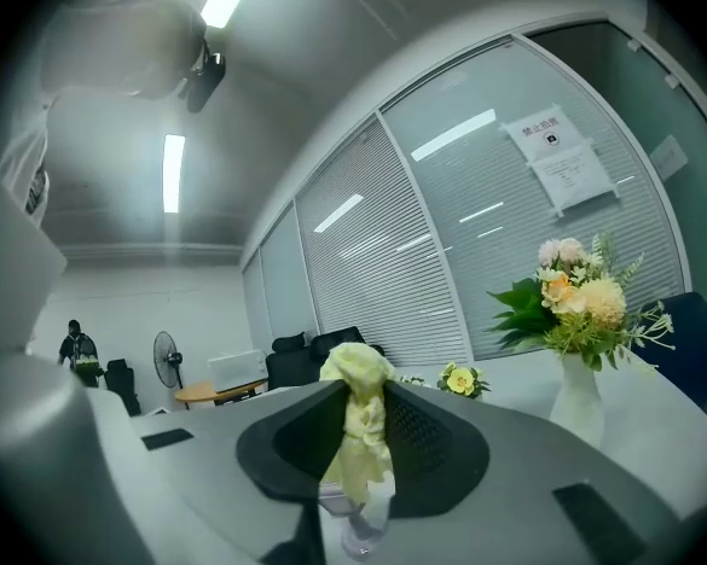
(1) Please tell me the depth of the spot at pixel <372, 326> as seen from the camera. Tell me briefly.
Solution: Around 111.0 centimeters.
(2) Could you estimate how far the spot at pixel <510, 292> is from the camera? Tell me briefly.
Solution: Looks like 20.1 centimeters.
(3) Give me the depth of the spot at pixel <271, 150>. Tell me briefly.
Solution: Somewhere near 185.2 centimeters.
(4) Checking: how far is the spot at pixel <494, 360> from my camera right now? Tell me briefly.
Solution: The camera is 60.0 centimeters from the spot at pixel <494, 360>.
